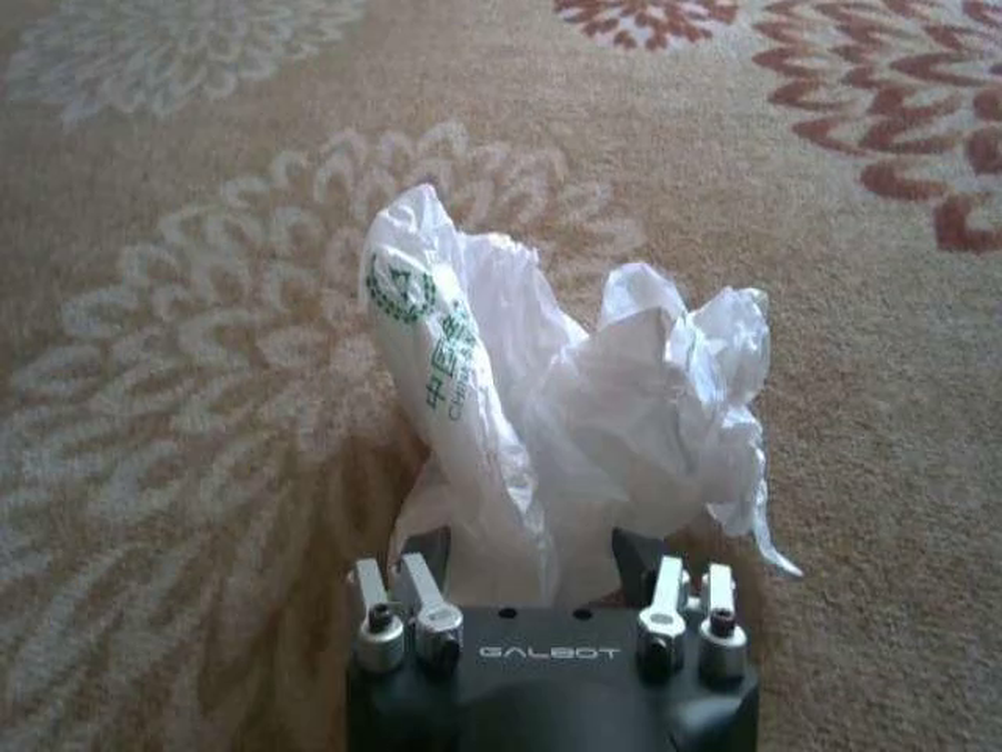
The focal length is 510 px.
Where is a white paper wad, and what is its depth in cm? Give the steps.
Location: (565, 434)
Opposite edges: (402, 405), (768, 363)
Span in the image = √((768 - 402)² + (405 - 363)²) = 368 px
Real span ≈ 16.2 cm
Depth = focal length × real span / span in the image = 510 × 16.2 / 368 = 22.5 cm
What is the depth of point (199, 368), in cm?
33.0
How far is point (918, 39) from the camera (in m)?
0.506
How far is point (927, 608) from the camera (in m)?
0.226
